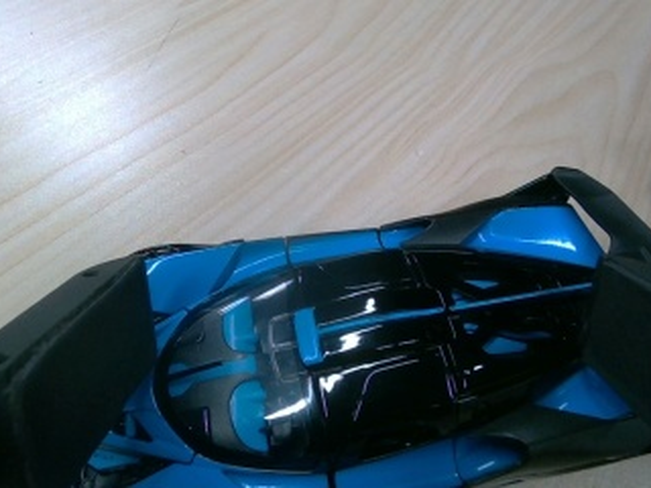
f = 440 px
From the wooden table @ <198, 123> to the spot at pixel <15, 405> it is 13.5 centimeters.
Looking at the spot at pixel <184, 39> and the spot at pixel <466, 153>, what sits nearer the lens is the spot at pixel <466, 153>.
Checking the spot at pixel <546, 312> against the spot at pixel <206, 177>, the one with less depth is the spot at pixel <546, 312>.
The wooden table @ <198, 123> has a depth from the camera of 17.0 centimeters.
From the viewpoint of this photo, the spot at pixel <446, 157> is 16.8 centimeters away.
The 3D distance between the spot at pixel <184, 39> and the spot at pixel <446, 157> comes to 13.0 centimeters.
